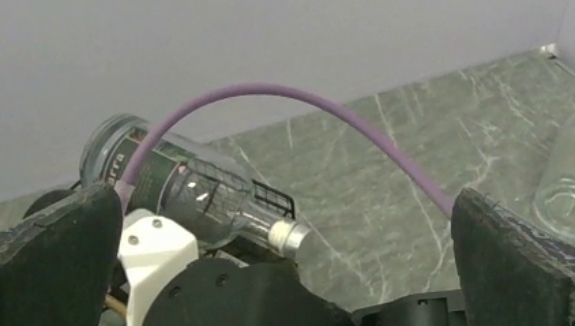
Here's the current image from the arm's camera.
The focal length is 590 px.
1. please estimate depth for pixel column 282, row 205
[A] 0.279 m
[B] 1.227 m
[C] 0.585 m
C
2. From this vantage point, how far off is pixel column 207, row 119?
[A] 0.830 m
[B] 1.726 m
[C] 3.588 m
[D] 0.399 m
A
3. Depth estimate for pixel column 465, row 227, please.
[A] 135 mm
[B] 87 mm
A
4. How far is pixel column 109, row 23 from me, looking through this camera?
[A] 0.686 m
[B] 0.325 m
A
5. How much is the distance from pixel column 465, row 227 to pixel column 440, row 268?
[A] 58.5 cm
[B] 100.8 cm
A
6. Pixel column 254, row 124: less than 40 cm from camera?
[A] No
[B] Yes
A
